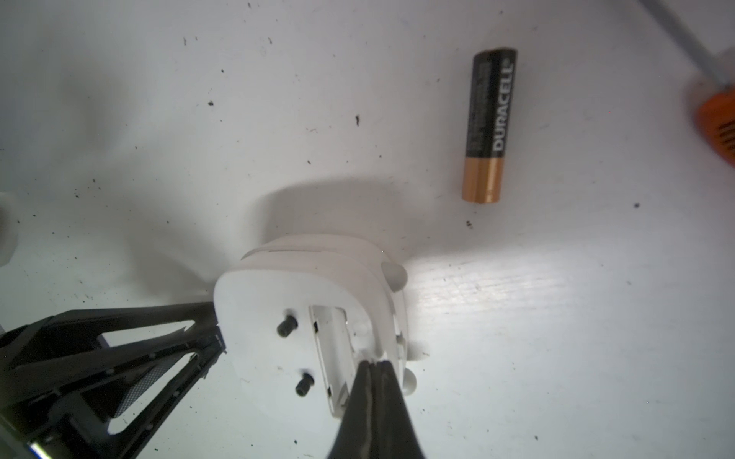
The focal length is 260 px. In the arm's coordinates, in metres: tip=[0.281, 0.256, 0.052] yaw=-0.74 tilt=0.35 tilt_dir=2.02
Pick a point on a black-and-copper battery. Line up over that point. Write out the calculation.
Black-and-copper battery: pixel (494, 64)
Spot straight below the gripper: (383, 342)
Offset right in the picture ~ 0.029 m
Offset up in the picture ~ 0.098 m
Picture right, in the arm's axes = (cos(yaw), sin(yaw)) = (cos(-0.74), sin(-0.74)) = (0.738, -0.674)
Picture up, in the arm's axes = (-sin(yaw), cos(yaw)) = (0.674, 0.738)
Move = offset right * picture right + offset up * picture up = 0.029 * (0.738, -0.674) + 0.098 * (0.674, 0.738) = (0.087, 0.053) m
Goal = tip + move = (0.281, 0.256) + (0.087, 0.053) = (0.368, 0.309) m
Distance to move = sqrt(0.087**2 + 0.053**2) = 0.102 m
Lined up before the move (within 0.02 m)? 0.102 >= 0.02, so no
